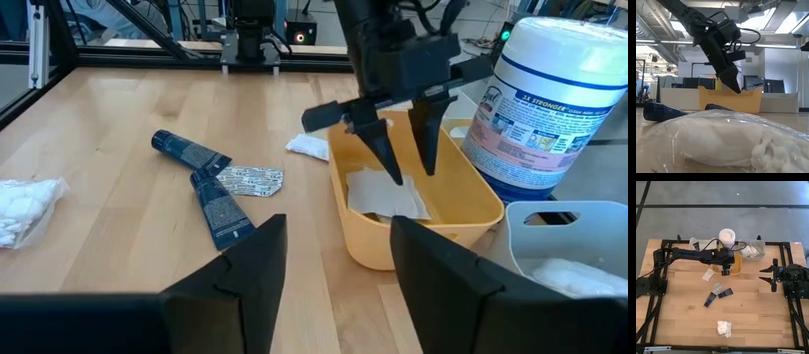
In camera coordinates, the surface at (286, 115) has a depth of 54.9 centimetres.
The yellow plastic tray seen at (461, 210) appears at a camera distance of 33.4 centimetres.
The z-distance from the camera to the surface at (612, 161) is 216.8 centimetres.
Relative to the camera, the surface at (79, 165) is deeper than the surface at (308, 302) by 11.9 centimetres.
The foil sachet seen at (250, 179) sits 40.7 centimetres from the camera.
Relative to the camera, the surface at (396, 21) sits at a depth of 28.3 centimetres.
